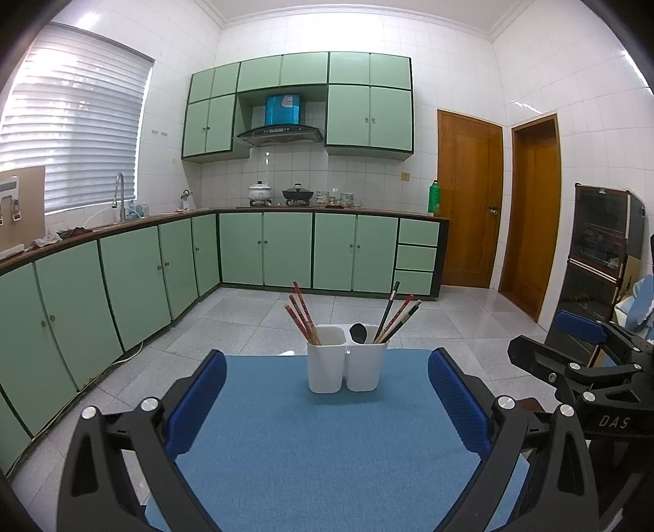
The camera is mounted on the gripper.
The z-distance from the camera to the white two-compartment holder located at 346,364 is 44.7 centimeters.
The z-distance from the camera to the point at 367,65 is 164.3 centimeters.
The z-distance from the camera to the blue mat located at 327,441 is 34.5 centimeters.
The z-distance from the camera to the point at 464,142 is 213.2 centimeters.
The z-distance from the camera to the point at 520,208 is 211.0 centimeters.
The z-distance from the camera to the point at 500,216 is 233.3 centimeters.
